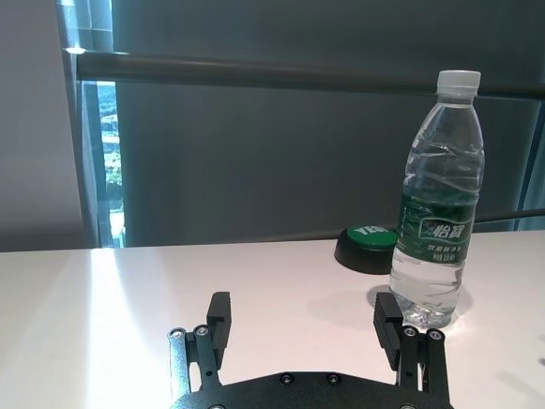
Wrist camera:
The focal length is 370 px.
will need to grip the bottle, how wide is it
Tell me briefly.
Answer:
Just about 5.8 cm.
Guess the length of the bottle. Tell me briefly.
Answer:
Probably 21.8 cm.
Seen from the camera, which is farther off, the green button or the bottle? Answer in a sentence.
Answer:
The green button is more distant.
